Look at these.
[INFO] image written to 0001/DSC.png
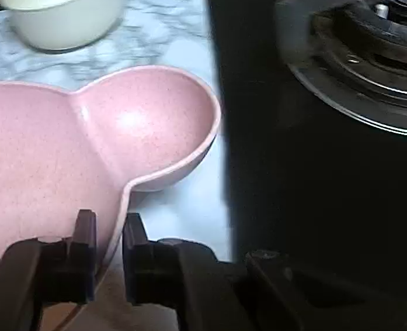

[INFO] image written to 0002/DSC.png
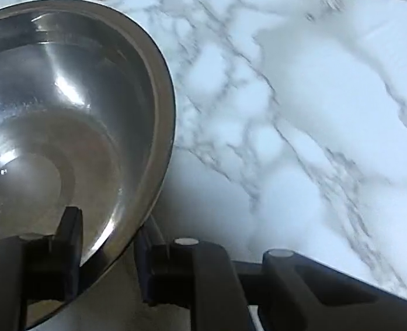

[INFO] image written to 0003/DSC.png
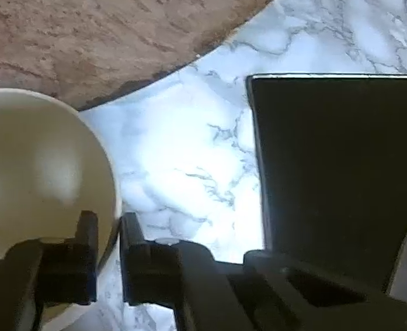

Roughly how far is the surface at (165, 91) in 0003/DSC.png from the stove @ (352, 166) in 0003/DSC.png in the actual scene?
0.118 m.
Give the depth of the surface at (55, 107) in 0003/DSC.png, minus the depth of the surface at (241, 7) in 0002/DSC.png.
-0.137 m.
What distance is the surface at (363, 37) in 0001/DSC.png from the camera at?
0.285 m.
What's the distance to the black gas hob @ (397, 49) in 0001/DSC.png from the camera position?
0.269 m.
